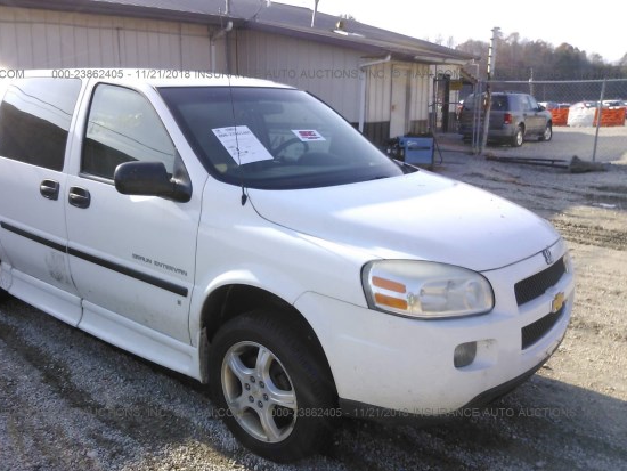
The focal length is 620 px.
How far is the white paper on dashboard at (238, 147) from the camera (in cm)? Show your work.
Edge pixels: (212, 129), (272, 159)
Real span ≈ 37.8 cm
Apparent span = √((272 − 212)² + (159 − 129)²) = 67 px
Distance from the camera = focal length × real span ÷ apparent span = 620 × 37.8 ÷ 67 = 349.8 cm
